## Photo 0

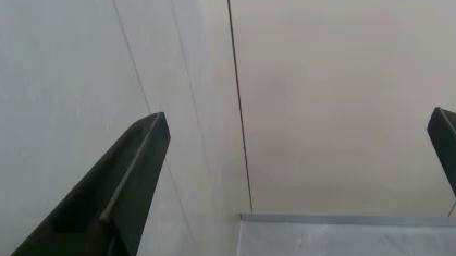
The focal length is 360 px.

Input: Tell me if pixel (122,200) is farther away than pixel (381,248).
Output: Nope
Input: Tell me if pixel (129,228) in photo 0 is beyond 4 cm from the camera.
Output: Yep
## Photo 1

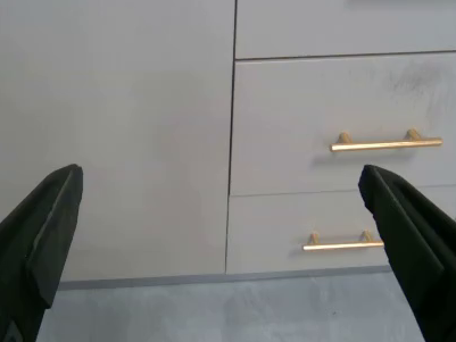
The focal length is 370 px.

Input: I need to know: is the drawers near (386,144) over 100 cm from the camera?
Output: Nope
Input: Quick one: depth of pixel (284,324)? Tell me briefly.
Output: Roughly 75 cm.
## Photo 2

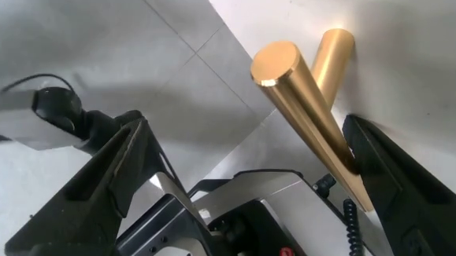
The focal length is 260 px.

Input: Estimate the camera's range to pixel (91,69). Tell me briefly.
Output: Estimated at 60 cm.
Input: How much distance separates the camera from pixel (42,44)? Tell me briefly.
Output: Maybe 53 cm.
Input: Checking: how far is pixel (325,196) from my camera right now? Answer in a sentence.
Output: That's 55 cm.
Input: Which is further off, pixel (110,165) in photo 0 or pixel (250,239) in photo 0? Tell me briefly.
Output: Pixel (250,239) in photo 0, by depth.
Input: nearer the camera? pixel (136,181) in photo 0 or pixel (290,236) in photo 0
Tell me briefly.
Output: Pixel (136,181) in photo 0, it seems.
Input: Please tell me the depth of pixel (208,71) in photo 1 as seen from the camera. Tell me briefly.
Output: Estimated at 49 cm.
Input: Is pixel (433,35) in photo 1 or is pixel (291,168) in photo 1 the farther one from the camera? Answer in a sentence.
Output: It would be pixel (291,168) in photo 1.
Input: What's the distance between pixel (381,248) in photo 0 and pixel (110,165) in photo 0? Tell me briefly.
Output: About 79 cm apart.
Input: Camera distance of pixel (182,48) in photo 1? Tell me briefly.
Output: About 46 cm.
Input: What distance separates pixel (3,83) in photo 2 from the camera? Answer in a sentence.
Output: The camera is 53 cm from pixel (3,83) in photo 2.
